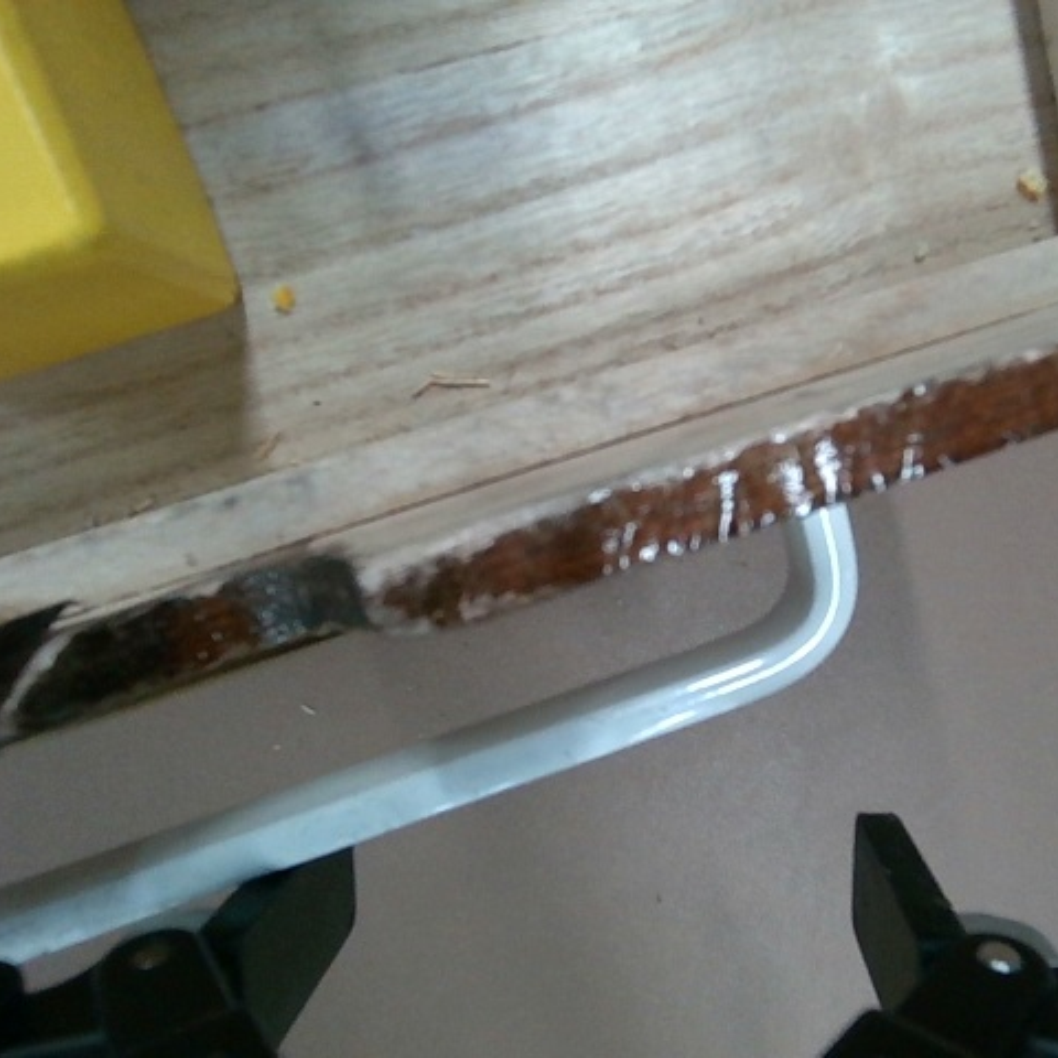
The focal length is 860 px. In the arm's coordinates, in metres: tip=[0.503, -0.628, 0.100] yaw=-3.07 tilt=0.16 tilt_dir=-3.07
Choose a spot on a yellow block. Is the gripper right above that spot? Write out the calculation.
Yellow block: at (42, 199)
Where the gripper would land: (569, 705)
Gap right in the picture ≈ -0.062 m
Gap up in the picture ≈ 0.106 m
Picture right, in the arm's axes = (cos(yaw), sin(yaw)) = (cos(-3.07), sin(-3.07)) = (-0.997, -0.072)
Picture up, in the arm's axes = (-sin(yaw), cos(yaw)) = (0.072, -0.997)
Move = gap right × picture right + gap up × picture up = -0.062 × (-0.997, -0.072) + 0.106 × (0.072, -0.997) = (0.069, -0.101) m
Target = tip + move = (0.503, -0.628) + (0.069, -0.101) = (0.572, -0.729) m
Distance to move = √(0.069² + (-0.101)²) = 0.122 m
Lined up (within 0.02 m)? 0.122 ≥ 0.02, so no
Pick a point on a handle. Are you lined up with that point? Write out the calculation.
Handle: at (605, 706)
Where the gripper would land: (569, 705)
Gap right in the picture ≈ 0.000 m
Gap up in the picture ≈ 0.039 m
Picture right, in the arm's axes = (cos(yaw), sin(yaw)) = (cos(-3.07), sin(-3.07)) = (-0.997, -0.072)
Picture up, in the arm's axes = (-sin(yaw), cos(yaw)) = (0.072, -0.997)
Move = gap right × picture right + gap up × picture up = 0.000 × (-0.997, -0.072) + 0.039 × (0.072, -0.997) = (0.003, -0.039) m
Target = tip + move = (0.503, -0.628) + (0.003, -0.039) = (0.506, -0.667) m
Distance to move = √(0.003² + (-0.039)²) = 0.039 m
Lined up (within 0.02 m)? 0.039 ≥ 0.02, so no
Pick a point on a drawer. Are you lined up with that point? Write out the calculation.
Drawer: at (605, 243)
Where the gripper would land: (569, 705)
Gap right in the picture ≈ 0.003 m
Gap up in the picture ≈ 0.114 m
Picture right, in the arm's axes = (cos(yaw), sin(yaw)) = (cos(-3.07), sin(-3.07)) = (-0.997, -0.072)
Picture up, in the arm's axes = (-sin(yaw), cos(yaw)) = (0.072, -0.997)
Move = gap right × picture right + gap up × picture up = 0.003 × (-0.997, -0.072) + 0.114 × (0.072, -0.997) = (0.005, -0.114) m
Target = tip + move = (0.503, -0.628) + (0.005, -0.114) = (0.508, -0.742) m
Distance to move = √(0.005² + (-0.114)²) = 0.114 m
Lined up (within 0.02 m)? 0.114 ≥ 0.02, so no
